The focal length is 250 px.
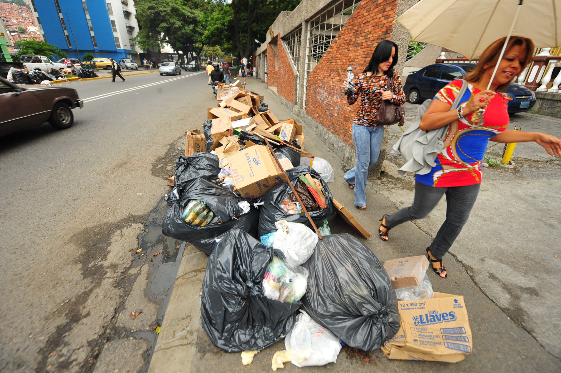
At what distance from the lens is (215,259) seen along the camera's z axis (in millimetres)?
1604

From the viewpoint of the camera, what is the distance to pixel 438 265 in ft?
7.35

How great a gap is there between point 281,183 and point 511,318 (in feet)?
6.61

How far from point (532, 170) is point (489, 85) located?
4.53 m

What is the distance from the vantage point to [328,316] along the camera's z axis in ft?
5.10

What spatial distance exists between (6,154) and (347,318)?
22.0 feet

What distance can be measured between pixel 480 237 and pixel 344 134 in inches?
105

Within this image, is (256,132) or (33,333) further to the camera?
(256,132)

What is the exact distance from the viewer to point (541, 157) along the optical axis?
16.9 ft

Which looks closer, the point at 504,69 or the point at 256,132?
the point at 504,69

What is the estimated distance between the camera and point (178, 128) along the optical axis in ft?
22.8

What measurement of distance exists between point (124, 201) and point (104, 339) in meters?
2.09

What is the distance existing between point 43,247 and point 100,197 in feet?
3.37

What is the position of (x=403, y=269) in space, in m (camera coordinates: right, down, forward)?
(0.90, 0.61, 1.86)

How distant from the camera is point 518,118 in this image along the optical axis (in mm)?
8070

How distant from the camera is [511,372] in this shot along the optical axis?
1518 millimetres

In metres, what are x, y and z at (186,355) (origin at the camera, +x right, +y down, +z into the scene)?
(-0.59, 1.05, 1.58)

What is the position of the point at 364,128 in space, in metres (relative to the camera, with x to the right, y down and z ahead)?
(0.95, -0.66, 2.88)

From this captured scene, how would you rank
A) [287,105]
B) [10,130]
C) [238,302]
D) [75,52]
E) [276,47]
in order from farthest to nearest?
[75,52], [276,47], [287,105], [10,130], [238,302]

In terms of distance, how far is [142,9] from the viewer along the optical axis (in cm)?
4022

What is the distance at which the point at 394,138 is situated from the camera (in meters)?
6.41

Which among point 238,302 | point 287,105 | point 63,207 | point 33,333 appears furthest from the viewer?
point 287,105
